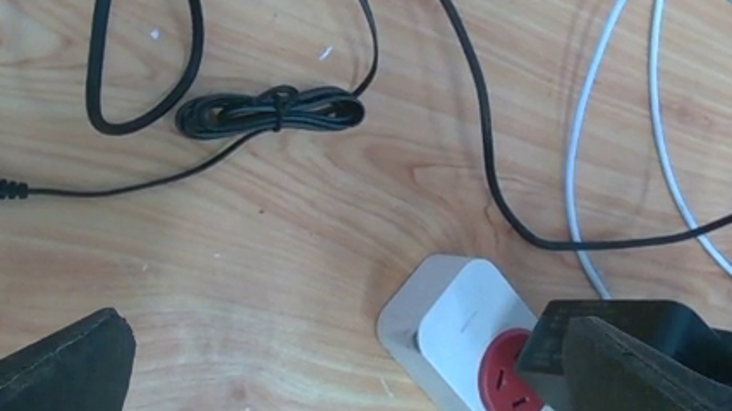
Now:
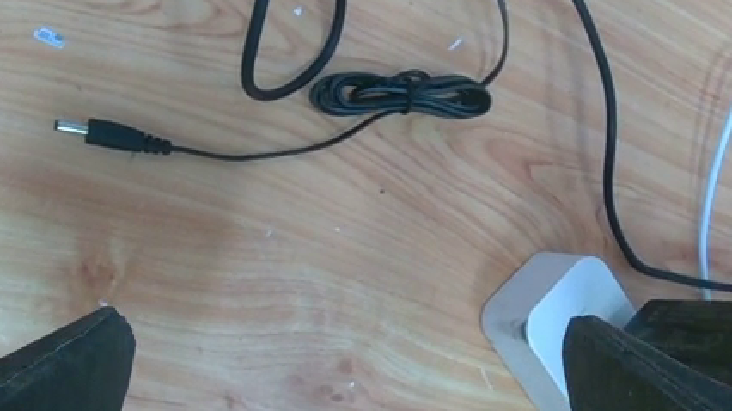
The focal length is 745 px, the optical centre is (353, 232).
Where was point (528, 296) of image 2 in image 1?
[419, 304]
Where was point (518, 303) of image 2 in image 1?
[410, 311]
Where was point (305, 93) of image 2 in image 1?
[169, 119]
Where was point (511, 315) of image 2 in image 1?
[404, 325]
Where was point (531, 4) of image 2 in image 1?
[402, 5]
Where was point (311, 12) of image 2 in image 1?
[170, 34]
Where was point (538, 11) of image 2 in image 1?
[410, 12]
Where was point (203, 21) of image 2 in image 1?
[52, 53]
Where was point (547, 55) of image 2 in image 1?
[422, 56]
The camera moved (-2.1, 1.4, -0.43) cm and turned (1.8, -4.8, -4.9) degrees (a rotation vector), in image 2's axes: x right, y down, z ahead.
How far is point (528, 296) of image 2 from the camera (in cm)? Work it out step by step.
In image 1: (419, 304)
Lens distortion: small
Without the rotation = (419, 304) rotated by (-1.8, 4.8, 4.9) degrees = (475, 337)
Parallax in x = 475 - 528 = -53 px
Pixels from centre = 475 - 353 = 122 px
Depth = (focal length * move right - pixels from centre * move ahead) / parallax = (745 * (-2.1) - 122 * (-0.43)) / (-53) = (-1564.5 - (-52.46)) / (-53) = -1512.04 / (-53) = 28.5 cm
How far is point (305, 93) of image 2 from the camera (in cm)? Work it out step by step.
In image 1: (169, 119)
Lens distortion: small
Without the rotation = (169, 119) rotated by (-1.8, 4.8, 4.9) degrees = (244, 132)
Parallax in x = 244 - 305 = -61 px
Pixels from centre = 244 - 353 = -109 px
Depth = (focal length * move right - pixels from centre * move ahead) / parallax = (745 * (-2.1) - (-109) * (-0.43)) / (-61) = (-1564.5 - 46.87) / (-61) = -1611.37 / (-61) = 26.4 cm
